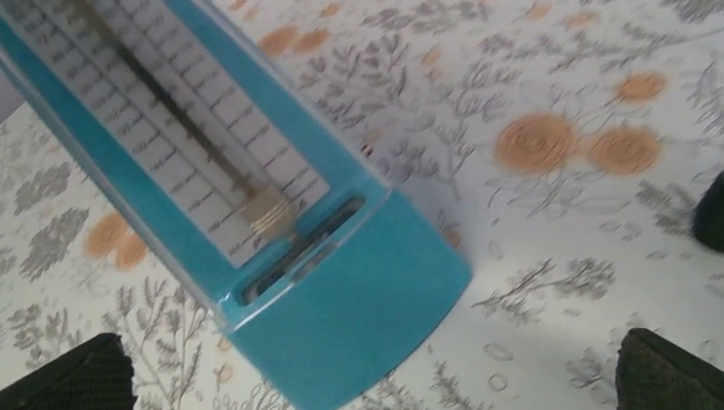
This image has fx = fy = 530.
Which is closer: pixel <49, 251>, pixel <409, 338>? pixel <409, 338>
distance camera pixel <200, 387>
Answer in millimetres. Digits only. 260
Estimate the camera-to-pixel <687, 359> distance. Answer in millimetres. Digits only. 79
